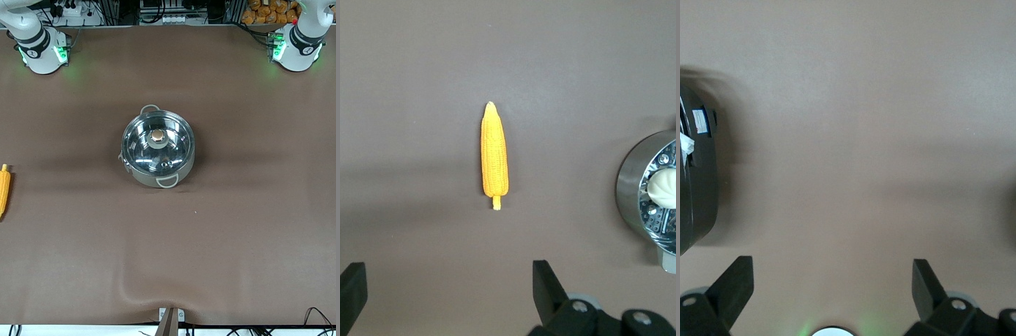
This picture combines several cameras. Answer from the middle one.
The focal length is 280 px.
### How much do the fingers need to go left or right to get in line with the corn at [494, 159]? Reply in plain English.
The sideways correction needed to align the end effector with the corn at [494, 159] is 6.1 cm right.

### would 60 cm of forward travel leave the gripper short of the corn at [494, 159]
No

